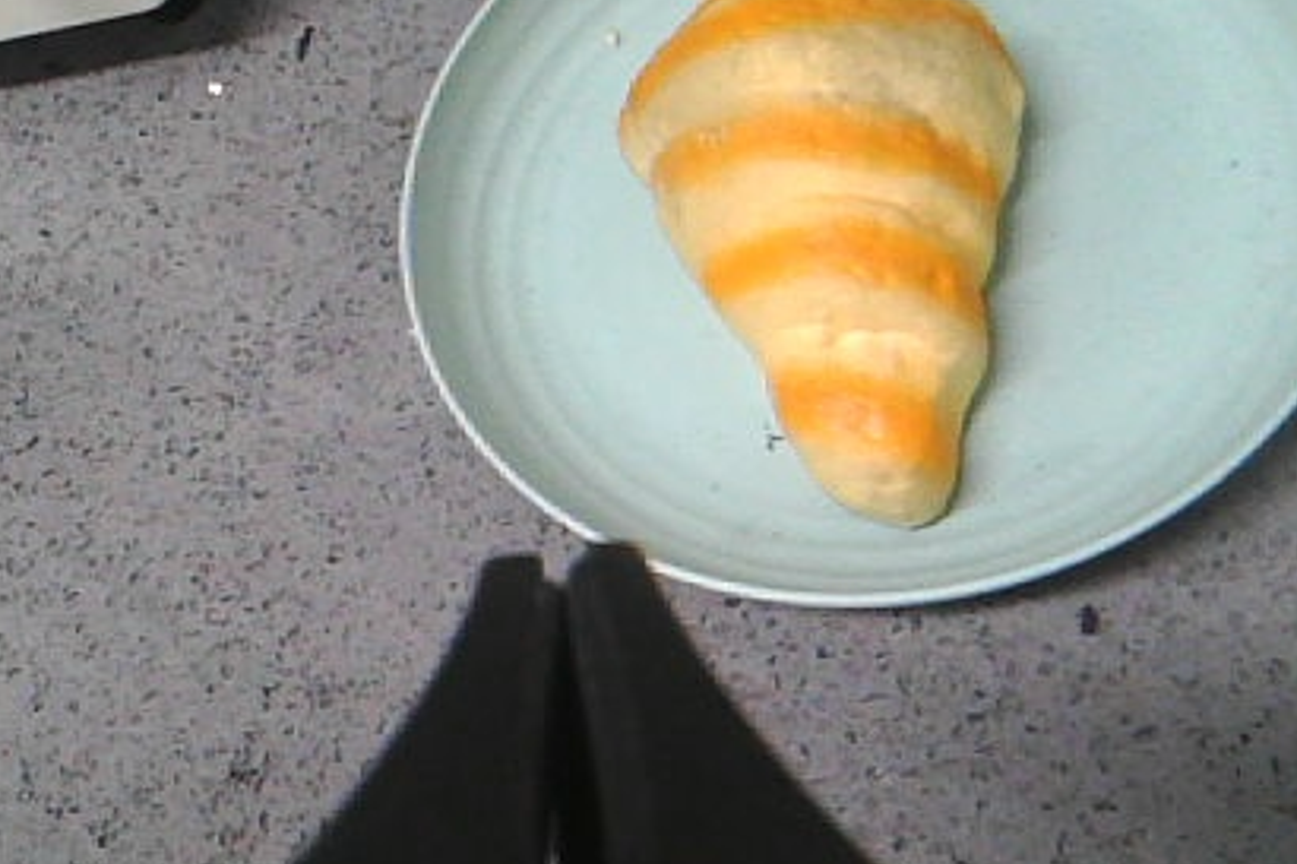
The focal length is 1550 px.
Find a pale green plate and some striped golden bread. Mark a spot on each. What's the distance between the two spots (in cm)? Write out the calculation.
Pale green plate: at (1197, 200), depth ≈ 32.2 cm
Striped golden bread: at (817, 134), depth ≈ 30.4 cm
Difference in the image plane ≈ 8.2 cm
Depth difference = 32.2 - 30.4 = 1.8 cm
Distance = √(difference in the image plane² + depth difference²) = √(8.2² + 1.8²) = 8.4 cm
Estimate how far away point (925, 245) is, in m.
0.30
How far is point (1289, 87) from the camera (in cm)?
32.0
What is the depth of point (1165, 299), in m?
0.31
